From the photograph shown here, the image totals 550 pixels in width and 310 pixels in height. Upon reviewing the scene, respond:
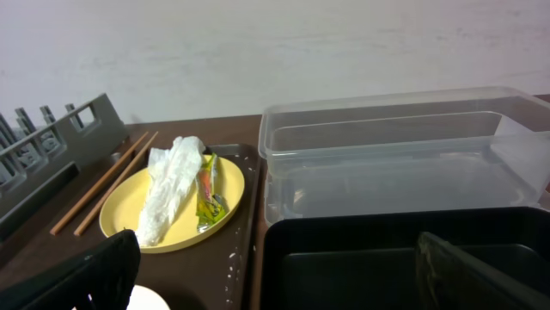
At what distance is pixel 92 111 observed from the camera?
0.51 metres

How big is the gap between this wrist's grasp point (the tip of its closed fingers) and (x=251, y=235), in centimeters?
22.9

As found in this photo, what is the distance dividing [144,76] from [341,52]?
414mm

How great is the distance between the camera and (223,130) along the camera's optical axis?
0.57 m

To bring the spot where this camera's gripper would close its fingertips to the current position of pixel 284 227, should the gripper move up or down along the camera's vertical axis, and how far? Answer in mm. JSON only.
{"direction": "down", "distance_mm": 39}

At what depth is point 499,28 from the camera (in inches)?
20.04

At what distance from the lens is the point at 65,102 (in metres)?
0.64

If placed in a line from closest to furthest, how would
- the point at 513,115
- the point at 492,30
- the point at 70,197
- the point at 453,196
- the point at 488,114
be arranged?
the point at 453,196, the point at 513,115, the point at 488,114, the point at 70,197, the point at 492,30

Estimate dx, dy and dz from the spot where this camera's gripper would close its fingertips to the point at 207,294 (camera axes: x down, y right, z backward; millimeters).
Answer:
(96, -61, -166)

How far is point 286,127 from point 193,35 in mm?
309

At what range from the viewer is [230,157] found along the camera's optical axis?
472mm

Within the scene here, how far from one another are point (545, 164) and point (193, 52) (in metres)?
0.56

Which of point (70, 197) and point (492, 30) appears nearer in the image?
point (70, 197)

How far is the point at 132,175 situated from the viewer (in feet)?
1.47

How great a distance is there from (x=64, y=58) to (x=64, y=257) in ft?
1.53

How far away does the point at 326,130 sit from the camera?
393 mm

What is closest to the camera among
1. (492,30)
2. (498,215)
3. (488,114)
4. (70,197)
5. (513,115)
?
(498,215)

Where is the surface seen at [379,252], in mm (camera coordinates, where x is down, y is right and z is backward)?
(100, 108, -281)

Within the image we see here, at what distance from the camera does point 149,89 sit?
609 millimetres

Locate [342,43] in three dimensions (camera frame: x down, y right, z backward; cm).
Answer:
(-21.4, 13.6, -54.0)

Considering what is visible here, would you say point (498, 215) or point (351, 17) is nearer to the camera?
point (498, 215)

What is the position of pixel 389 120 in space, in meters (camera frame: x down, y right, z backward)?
(-0.045, 0.162, -0.385)

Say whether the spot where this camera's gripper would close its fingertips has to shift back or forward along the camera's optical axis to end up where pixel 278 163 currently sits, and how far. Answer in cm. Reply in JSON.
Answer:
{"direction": "forward", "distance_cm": 18.5}

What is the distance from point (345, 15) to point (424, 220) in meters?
0.40

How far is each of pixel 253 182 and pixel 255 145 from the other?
0.11m

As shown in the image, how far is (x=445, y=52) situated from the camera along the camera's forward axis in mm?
534

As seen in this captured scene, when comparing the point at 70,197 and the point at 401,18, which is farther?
the point at 401,18
